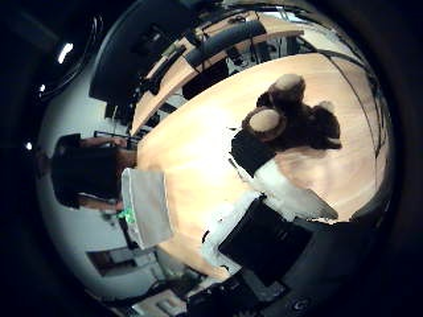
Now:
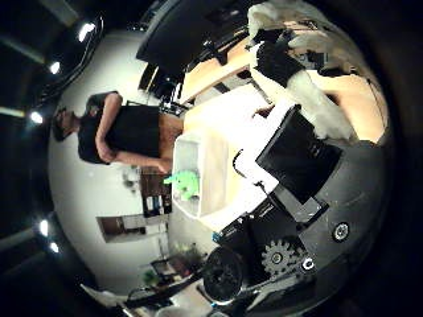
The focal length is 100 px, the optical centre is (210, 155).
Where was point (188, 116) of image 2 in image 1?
[139, 148]
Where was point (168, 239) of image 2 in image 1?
[161, 268]
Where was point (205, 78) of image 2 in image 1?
[145, 110]
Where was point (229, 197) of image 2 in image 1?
[173, 226]
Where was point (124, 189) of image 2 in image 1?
[104, 222]
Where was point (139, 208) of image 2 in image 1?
[122, 240]
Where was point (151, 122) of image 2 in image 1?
[104, 159]
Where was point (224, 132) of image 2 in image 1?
[160, 164]
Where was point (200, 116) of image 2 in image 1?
[145, 148]
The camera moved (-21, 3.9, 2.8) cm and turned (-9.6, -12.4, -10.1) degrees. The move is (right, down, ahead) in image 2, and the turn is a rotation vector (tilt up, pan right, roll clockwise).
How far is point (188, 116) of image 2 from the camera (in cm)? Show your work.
Match in image 1: (139, 148)
Lens distortion: too large to triangulate
Depth ≈ 75.0 cm
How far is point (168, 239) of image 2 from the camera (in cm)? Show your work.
Match in image 1: (161, 268)
Lens distortion: too large to triangulate
Depth ≈ 271.0 cm
